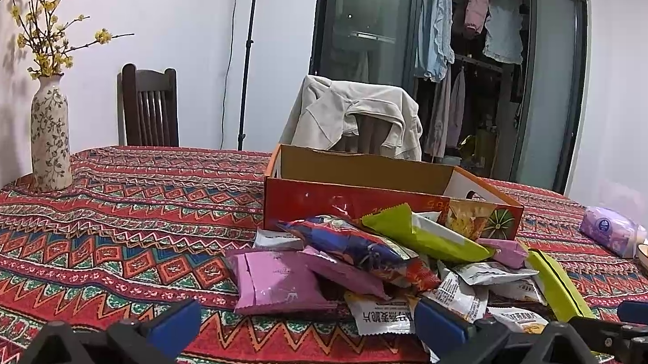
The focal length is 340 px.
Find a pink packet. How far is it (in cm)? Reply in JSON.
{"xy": [359, 281], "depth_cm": 24.9}
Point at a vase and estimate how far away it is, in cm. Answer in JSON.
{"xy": [48, 122], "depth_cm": 39.6}
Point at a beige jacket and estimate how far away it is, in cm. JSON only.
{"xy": [339, 115], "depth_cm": 130.2}
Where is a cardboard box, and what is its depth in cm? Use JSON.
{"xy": [309, 184], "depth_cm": 35.1}
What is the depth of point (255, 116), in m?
1.916
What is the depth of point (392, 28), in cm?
196.8
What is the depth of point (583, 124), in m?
2.076
